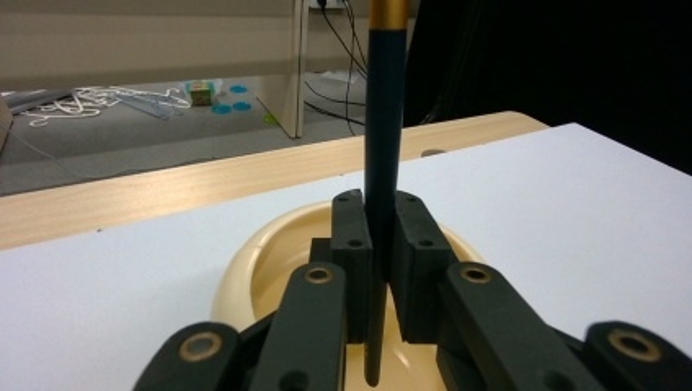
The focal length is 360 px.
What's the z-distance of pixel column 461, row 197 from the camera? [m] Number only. 0.335
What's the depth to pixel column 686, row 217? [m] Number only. 0.349
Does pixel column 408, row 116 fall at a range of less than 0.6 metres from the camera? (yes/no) No.
